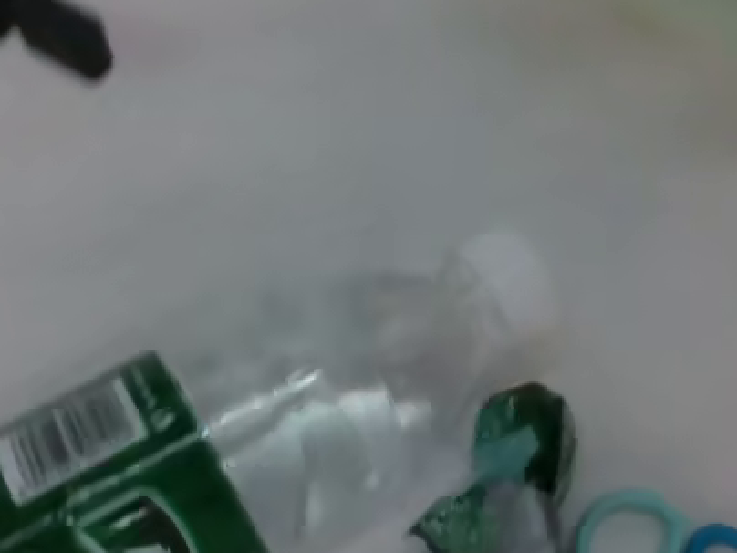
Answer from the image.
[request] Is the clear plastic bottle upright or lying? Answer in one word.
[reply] Lying
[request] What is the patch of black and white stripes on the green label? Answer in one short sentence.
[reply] It is a barcode.
[request] For this image, determine the depth of the surface at <416, 241>. (Unit: cm) Return JSON.
[reply] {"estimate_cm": 34.0}
[request] Find the depth of the surface at <387, 152>. (Unit: cm) Return JSON.
[reply] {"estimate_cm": 35.7}
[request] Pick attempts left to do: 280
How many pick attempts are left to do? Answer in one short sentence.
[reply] There are 280 pick attempts left to do.
[request] Ranking the bottle at <192, 468> and the surface at <652, 364> by distance from the camera, which comes out farther? Return JSON.
[reply] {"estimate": "surface at <652, 364>"}
[request] What distance separates the surface at <546, 415> from the camera? (Unit: cm) Return JSON.
[reply] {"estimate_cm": 29.0}
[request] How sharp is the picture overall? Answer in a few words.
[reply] Soft and blurry
